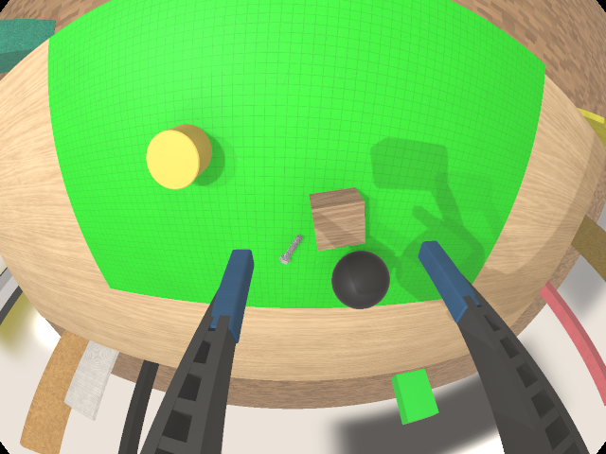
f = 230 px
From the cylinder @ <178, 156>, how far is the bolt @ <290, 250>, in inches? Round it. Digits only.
5

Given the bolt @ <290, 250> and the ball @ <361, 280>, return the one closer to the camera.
ball

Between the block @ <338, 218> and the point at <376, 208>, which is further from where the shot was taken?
point at <376, 208>

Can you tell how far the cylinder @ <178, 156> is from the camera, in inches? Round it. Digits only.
6

